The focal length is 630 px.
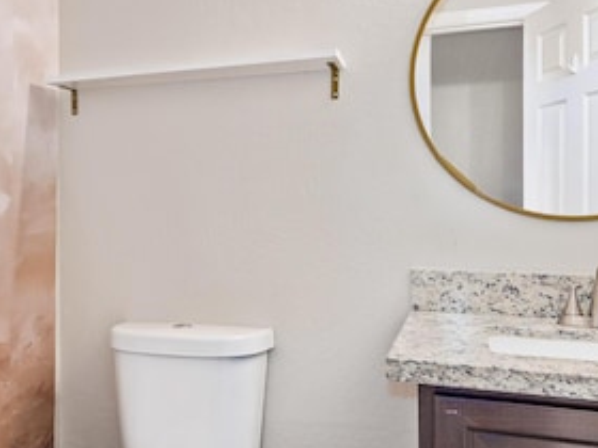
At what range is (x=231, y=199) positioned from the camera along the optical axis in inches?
72.4

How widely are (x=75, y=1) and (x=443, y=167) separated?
1.25 meters

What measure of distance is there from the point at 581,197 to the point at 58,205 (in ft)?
4.87

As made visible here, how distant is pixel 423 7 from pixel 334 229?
0.64 meters

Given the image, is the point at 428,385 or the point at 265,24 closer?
the point at 428,385

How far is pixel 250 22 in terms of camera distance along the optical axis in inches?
71.9

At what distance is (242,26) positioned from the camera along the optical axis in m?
1.83

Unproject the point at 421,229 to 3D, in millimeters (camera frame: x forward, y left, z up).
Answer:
(1729, -310, -11)

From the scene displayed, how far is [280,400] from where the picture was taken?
1.82 m

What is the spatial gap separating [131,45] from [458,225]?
1107mm

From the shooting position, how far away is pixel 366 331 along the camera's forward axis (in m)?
1.77

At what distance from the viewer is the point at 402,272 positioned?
174 cm

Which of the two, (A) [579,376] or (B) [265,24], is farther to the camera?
(B) [265,24]

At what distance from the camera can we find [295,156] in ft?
5.88

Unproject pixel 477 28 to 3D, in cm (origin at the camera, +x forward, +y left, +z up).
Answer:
(169, -44, 50)

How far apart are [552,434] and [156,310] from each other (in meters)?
1.12

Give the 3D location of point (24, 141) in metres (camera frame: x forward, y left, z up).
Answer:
(1.77, 0.83, 0.25)

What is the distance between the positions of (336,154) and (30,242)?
948 mm

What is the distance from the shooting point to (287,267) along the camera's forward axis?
1.81 m

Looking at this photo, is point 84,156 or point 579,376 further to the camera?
point 84,156

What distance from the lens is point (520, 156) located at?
5.54ft
